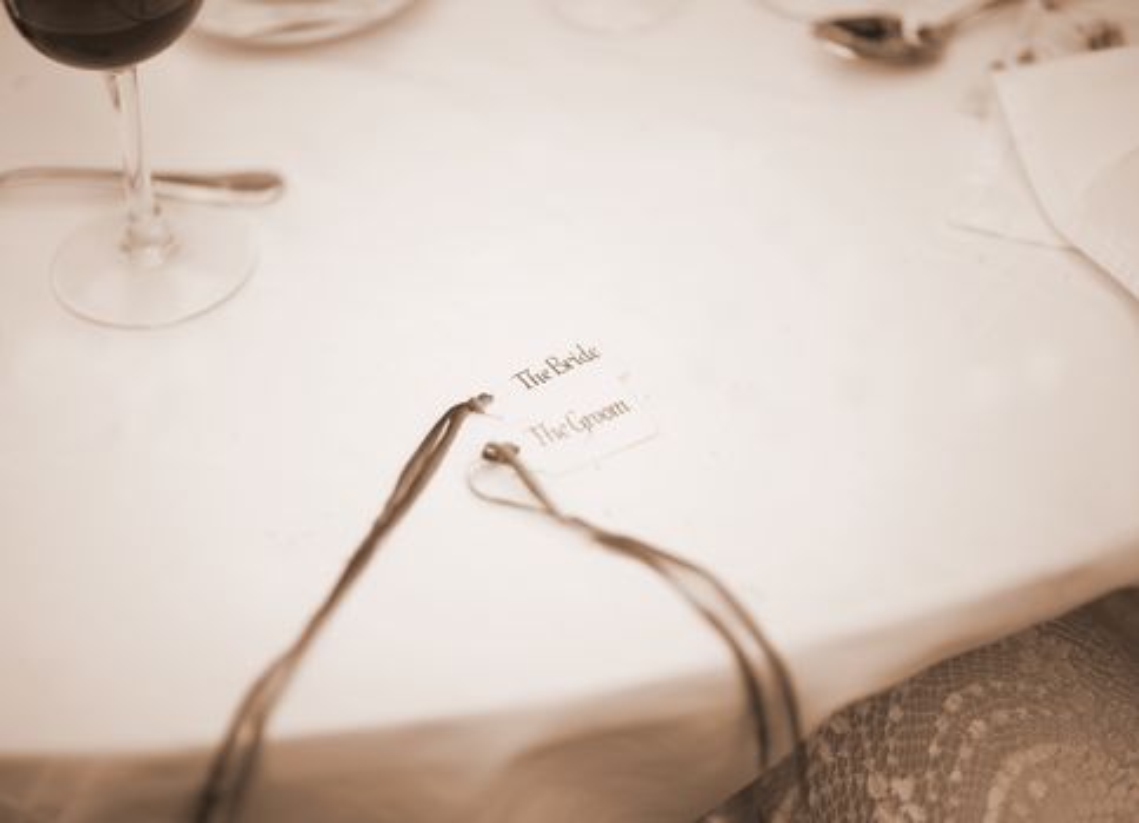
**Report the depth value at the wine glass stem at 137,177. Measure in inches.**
approximately 22.2 inches

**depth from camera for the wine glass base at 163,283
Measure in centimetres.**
approximately 57.0 centimetres

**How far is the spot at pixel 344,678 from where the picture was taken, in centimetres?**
approximately 47.4 centimetres

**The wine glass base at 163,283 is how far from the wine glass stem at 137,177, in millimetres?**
approximately 37 millimetres

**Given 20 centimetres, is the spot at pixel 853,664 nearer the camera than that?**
no

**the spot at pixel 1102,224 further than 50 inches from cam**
no

